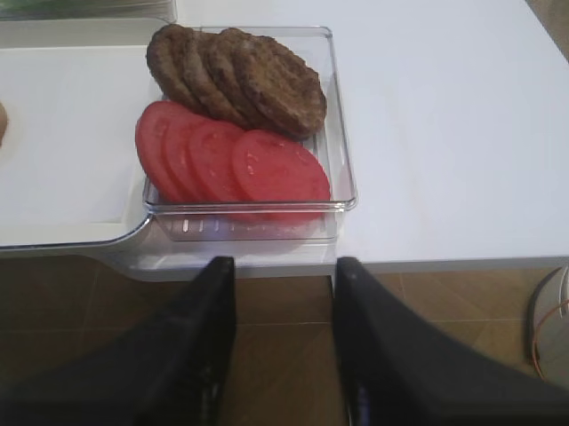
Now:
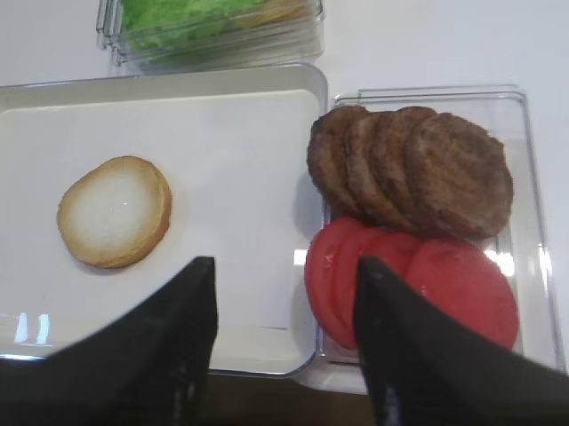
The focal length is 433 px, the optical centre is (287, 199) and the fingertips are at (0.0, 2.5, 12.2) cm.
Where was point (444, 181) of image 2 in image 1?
[265, 75]
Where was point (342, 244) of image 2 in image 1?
[173, 119]
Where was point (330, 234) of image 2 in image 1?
[161, 110]
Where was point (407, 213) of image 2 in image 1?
[236, 104]
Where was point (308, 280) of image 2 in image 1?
[138, 138]
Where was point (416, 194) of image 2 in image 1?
[242, 81]
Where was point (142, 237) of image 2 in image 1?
out of view
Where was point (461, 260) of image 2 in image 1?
[283, 147]
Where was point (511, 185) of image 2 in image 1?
[325, 102]
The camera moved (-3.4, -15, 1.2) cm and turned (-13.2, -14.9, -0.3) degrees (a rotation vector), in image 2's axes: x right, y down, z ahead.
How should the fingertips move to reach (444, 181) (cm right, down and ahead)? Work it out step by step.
Same point in image 1: (265, 75)
Lens distortion: small
Corrected for the turn = (265, 75) rotated by (13.2, 14.9, 0.3) degrees = (384, -48)
Shift in y = -48 - 181 = -229 px
Pixels from centre = -48 - 199 = -247 px
Depth = (focal length * move down - pixels from centre * move ahead) / shift = (433 * (-15) - (-247) * 1.2) / (-229) = (-6495 - (-296.4)) / (-229) = -6198.6 / (-229) = 27.1 cm
Right of the camera = (x - centre x) * depth / focal length = (444 - 287) * 27.1 / 433 = 9.8 cm
Down from the camera = (y - centre y) * depth / focal length = (181 - 199) * 27.1 / 433 = -1.1 cm
Offset = (right, down, depth) - fingertips = (9.8, -1.1, 27.1) - (0.0, 2.5, 12.2) = (9.8, -3.6, 14.9) cm
Is that point where the fingertips would close? no
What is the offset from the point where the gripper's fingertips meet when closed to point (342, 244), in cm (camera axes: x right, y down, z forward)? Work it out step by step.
Same point in image 1: (173, 119)
Lens distortion: small
Corrected for the turn = (173, 119) rotated by (13.2, 14.9, 0.3) degrees = (285, 13)
Shift in y = 13 - 244 = -231 px
Pixels from centre = 13 - 199 = -186 px
Depth = (focal length * move down - pixels from centre * move ahead) / shift = (433 * (-15) - (-186) * 1.2) / (-231) = (-6495 - (-223.2)) / (-231) = -6271.8 / (-231) = 27.2 cm
Right of the camera = (x - centre x) * depth / focal length = (342 - 287) * 27.2 / 433 = 3.5 cm
Down from the camera = (y - centre y) * depth / focal length = (244 - 199) * 27.2 / 433 = 2.8 cm
Offset = (right, down, depth) - fingertips = (3.5, 2.8, 27.2) - (0.0, 2.5, 12.2) = (3.5, 0.3, 15.0) cm
Is that point where the fingertips would close? no
